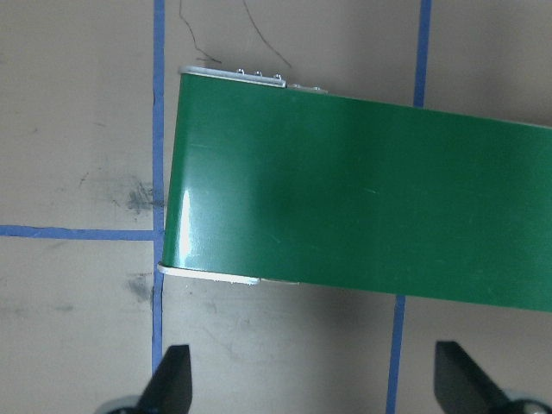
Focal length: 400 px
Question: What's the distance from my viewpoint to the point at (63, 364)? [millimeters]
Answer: approx. 397 mm

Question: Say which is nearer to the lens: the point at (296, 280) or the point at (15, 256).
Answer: the point at (296, 280)

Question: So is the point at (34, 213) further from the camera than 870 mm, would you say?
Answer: no

